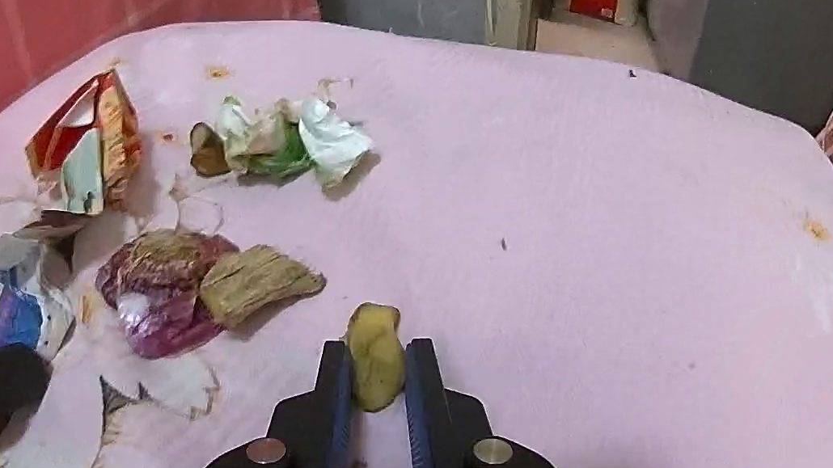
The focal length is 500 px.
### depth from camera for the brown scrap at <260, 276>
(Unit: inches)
About 5.3 inches.

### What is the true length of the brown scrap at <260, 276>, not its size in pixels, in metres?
About 0.029 metres.

